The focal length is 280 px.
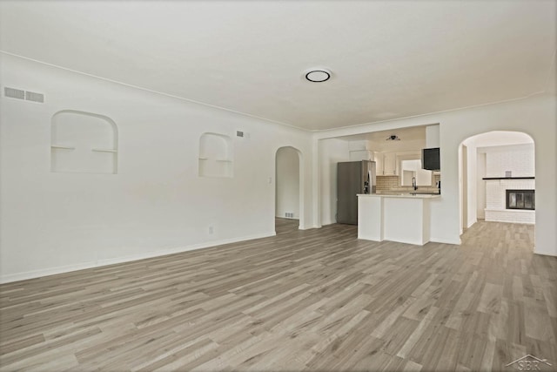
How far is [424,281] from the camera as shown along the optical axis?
3.35 m

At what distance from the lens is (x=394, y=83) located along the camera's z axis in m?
3.99

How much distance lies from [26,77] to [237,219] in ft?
12.5

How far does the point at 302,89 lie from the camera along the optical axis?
4246 millimetres

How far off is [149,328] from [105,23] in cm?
269

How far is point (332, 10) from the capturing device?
236cm

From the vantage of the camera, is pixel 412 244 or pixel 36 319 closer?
pixel 36 319

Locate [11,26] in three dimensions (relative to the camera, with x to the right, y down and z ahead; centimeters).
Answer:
(-249, -148, 261)

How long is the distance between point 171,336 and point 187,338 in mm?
133

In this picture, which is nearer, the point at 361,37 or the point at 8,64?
the point at 361,37

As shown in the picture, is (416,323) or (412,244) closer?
(416,323)

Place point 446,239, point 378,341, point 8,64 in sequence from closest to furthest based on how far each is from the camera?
point 378,341 < point 8,64 < point 446,239

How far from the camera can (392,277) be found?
349 cm

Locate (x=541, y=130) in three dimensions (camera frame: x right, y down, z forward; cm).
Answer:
(439, -93, 468)

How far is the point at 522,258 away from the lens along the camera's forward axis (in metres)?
4.45

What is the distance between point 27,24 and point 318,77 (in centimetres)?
309

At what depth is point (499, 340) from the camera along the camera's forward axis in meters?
2.07

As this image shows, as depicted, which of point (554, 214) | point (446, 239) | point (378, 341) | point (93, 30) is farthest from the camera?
point (446, 239)

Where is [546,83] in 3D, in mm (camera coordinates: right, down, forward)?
(3844, -1470, 4016)

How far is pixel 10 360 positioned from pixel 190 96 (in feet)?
12.6

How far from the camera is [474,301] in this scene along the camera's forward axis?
2766 millimetres

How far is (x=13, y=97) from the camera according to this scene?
130 inches

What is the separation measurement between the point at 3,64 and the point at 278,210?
790cm
